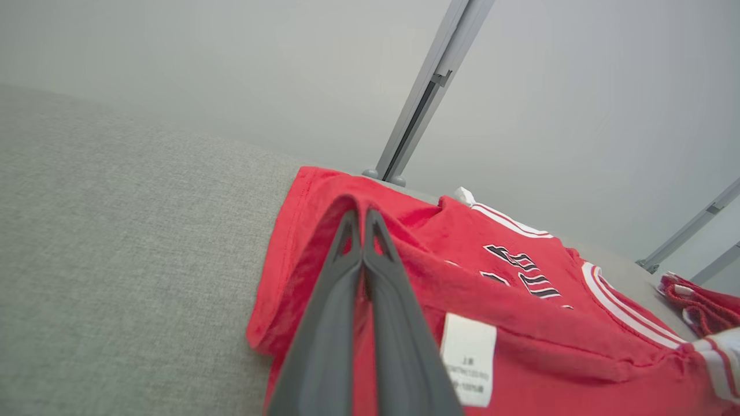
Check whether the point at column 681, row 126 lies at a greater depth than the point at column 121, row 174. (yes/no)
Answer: Yes.
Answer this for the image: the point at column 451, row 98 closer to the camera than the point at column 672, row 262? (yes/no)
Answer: Yes.
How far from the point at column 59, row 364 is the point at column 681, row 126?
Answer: 111.8 cm.
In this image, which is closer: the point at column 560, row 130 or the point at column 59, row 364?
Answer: The point at column 59, row 364.
